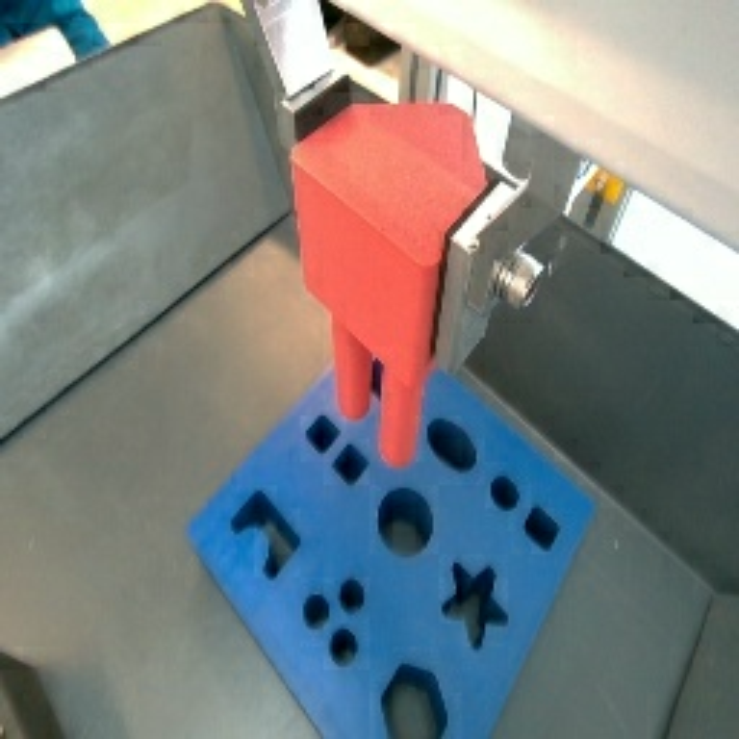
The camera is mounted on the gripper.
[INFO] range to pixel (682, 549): 38.5 centimeters
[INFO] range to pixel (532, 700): 33.9 centimeters
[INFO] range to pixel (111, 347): 48.2 centimeters
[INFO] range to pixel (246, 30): 52.9 centimeters
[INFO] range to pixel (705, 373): 32.1 centimeters
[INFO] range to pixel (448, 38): 8.4 centimeters
